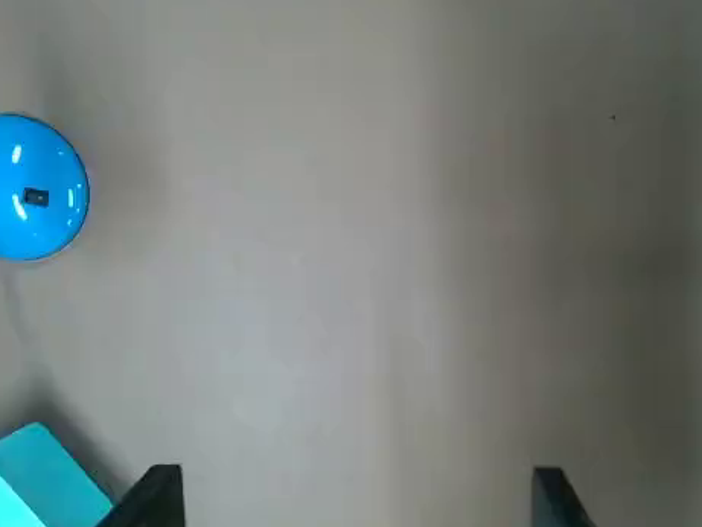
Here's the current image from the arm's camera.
Q1. Work out how far the point at (387,221) is from the point at (419,448). Measure in inches. No need to be exact. Digits only.
A1. 10

Q2. Work out how far the point at (145,63) is from the point at (488,131). Measure in inches. No need to be exact. Digits only.
A2. 13

Q3. Work out how far the point at (411,355) is from the point at (108,290). Measure in inches. No need to be exact. Digits only.
A3. 13

Q4. depth from camera for the point at (145,63)
Measure in inches. No need to be exact. Digits only.
A4. 23

Q5. What's the distance from my viewpoint to the point at (488,131)? Measure in inches. No need to be exact. Digits only.
A5. 23

